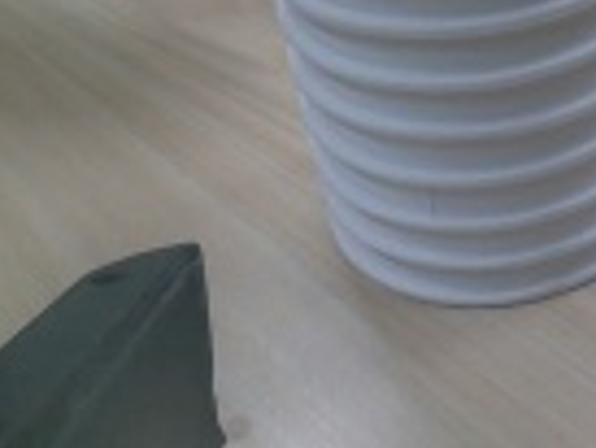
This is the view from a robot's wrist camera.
the point at x=237, y=411 distance to camera: 209 mm
real distance the point at x=511, y=115 to the point at x=237, y=411: 86 mm
camera range to the point at x=498, y=132: 184 mm
nearer of the point at x=511, y=115 and the point at x=184, y=324: the point at x=184, y=324
